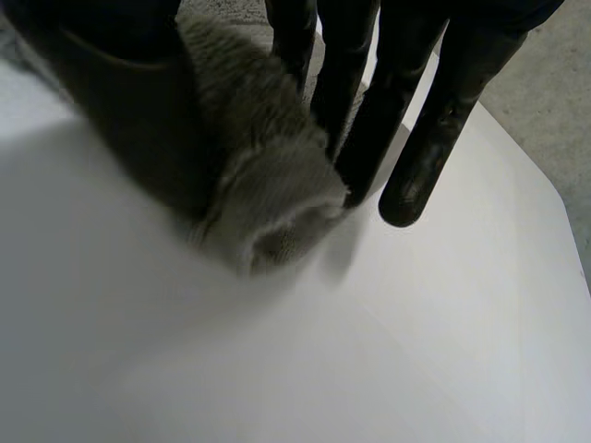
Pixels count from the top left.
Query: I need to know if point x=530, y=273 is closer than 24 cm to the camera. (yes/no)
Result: No.
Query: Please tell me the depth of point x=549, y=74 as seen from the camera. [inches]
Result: Maybe 20.2 in.
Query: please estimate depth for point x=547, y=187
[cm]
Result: Point x=547, y=187 sits about 52.7 cm away.
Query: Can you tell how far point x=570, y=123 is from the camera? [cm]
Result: Approximately 53.0 cm.
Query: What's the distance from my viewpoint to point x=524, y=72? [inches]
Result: The depth is 20.7 in.
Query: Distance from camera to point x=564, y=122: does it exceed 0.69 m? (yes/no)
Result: No.
